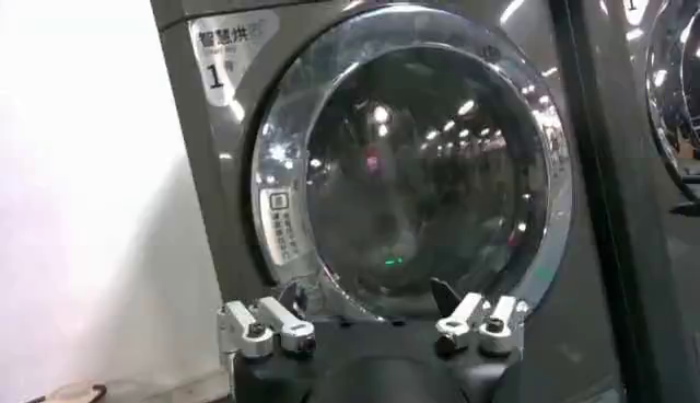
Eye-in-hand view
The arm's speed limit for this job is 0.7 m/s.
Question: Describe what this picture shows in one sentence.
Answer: A gripper with silver and black parts is in front of a dark grey laundry machine with a round, shiny glass door, with part of a similar machine to its right.

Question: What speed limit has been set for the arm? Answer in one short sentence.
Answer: The arm's speed limit is 0.7 m/s.

Question: What's the distance to the door at column 420, row 175 from the camera position? Give it in cm.
Answer: The camera sees the door at column 420, row 175 at a depth of 63.5 cm.

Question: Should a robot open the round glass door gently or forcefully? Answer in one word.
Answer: Gently

Question: Can you measure point column 56, row 172 to the door at column 420, row 175? Give it in cm.
Answer: From point column 56, row 172 to the door at column 420, row 175 it is 113.7 cm.

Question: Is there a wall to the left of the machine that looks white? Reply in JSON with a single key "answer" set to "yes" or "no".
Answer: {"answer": "yes"}

